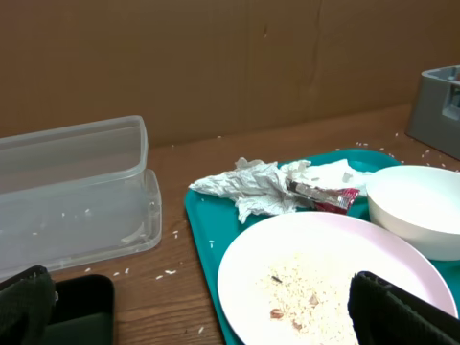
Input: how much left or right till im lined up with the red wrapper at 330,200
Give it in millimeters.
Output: 142 millimeters to the right, approximately.
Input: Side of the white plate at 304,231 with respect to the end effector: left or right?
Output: Right for the white plate at 304,231.
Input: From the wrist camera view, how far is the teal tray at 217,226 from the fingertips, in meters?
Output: Something like 0.284 meters.
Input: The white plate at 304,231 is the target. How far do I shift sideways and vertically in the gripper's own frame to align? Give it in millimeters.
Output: It's 108 millimeters to the right and 128 millimeters down.
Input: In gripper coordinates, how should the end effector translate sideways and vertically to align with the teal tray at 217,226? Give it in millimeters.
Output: To center the teal tray at 217,226 on the tool axis, the gripper moves 18 millimeters to the right and 151 millimeters down.
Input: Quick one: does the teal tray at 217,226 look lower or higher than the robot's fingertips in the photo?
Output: The teal tray at 217,226 is higher in the photo.
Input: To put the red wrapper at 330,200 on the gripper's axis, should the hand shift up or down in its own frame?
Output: For pointing at the red wrapper at 330,200, the required vertical shift in the gripper's frame is down.
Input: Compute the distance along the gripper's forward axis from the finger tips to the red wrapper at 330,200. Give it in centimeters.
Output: About 22.5 centimeters, forward only.
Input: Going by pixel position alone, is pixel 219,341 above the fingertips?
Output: No.
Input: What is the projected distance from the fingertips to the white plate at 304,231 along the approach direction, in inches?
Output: 7.8 inches more.
